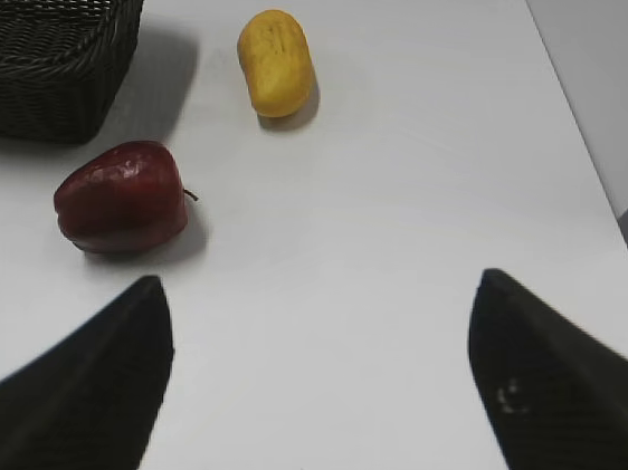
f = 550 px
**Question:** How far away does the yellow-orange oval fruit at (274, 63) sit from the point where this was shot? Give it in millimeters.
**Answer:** 435 mm

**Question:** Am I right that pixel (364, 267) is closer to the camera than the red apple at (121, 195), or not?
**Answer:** No

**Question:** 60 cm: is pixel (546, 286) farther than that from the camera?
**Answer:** No

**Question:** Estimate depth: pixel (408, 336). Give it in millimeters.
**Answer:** 356 mm

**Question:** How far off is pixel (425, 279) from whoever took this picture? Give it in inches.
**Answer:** 15.0 in

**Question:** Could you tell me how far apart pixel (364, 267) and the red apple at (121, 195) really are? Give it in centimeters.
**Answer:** 16.6 cm

